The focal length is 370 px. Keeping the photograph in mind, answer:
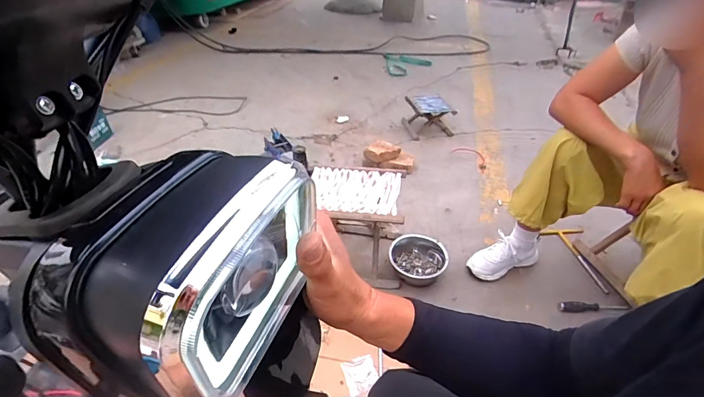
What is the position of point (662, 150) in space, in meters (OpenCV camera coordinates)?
(0.721, -0.112, 0.863)

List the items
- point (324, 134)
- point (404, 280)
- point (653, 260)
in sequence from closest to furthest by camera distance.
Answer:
1. point (653, 260)
2. point (404, 280)
3. point (324, 134)

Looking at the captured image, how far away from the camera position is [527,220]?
101.0 cm

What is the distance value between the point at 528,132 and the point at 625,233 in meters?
0.875

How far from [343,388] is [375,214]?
0.433 m

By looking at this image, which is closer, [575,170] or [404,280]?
[575,170]

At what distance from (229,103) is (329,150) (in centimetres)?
86.5

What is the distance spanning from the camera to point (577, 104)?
36.06 inches

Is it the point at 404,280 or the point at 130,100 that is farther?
the point at 130,100

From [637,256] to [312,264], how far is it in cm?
133.8

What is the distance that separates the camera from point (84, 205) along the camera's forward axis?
0.209 metres

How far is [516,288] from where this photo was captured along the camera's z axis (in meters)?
1.141

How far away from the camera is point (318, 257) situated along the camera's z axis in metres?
0.233

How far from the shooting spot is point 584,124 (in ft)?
2.957

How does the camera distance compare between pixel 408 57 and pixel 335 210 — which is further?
pixel 408 57

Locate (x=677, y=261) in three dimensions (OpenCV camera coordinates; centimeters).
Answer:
(64.9, 12.5, 74.1)

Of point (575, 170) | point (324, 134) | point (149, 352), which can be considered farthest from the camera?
point (324, 134)

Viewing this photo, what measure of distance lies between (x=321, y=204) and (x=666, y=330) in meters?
0.842

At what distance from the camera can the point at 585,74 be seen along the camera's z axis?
917mm

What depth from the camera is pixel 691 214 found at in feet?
2.371

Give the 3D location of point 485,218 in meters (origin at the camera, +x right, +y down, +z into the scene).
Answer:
(0.501, 0.076, 1.395)

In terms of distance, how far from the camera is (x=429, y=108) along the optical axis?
6.199ft

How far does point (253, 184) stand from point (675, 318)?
314mm
